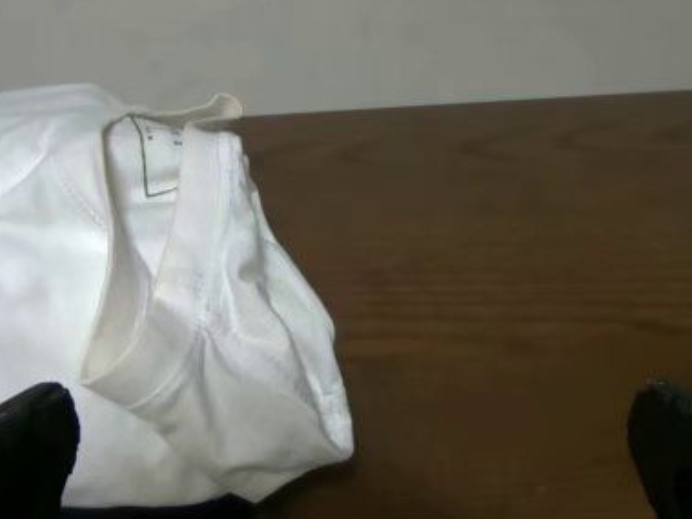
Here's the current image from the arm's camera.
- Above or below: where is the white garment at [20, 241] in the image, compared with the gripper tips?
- Above
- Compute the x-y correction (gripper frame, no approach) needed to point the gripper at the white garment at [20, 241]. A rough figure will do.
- Left 11 cm, then down 3 cm
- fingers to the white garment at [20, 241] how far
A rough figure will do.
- About 16 cm
